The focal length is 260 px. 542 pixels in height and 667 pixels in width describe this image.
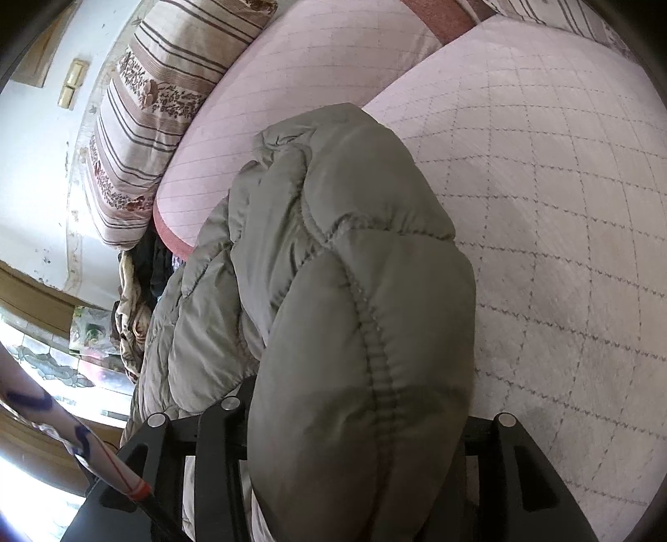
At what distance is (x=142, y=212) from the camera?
0.529 m

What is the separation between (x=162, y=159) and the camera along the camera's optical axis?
16.53 inches

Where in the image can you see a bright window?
[42, 363]

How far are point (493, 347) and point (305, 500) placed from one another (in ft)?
0.393

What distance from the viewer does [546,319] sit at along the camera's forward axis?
10.2 centimetres

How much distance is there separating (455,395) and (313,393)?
0.041m

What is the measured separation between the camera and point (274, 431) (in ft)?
0.205

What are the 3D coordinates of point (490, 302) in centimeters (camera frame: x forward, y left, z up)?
(12.6, -9.2, -0.9)

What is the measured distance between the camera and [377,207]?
8.6 cm

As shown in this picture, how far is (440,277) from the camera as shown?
7.5 cm

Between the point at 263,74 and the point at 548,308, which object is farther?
the point at 263,74

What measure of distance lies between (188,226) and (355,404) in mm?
547

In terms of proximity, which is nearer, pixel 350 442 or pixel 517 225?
pixel 350 442

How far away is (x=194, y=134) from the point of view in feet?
1.228

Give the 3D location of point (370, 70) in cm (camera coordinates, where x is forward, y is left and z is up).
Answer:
(28.0, -6.2, 32.8)

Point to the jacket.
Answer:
(334, 209)

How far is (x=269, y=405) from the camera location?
2.70 inches

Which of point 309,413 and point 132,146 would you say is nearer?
point 309,413

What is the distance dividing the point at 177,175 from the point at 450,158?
0.494 metres
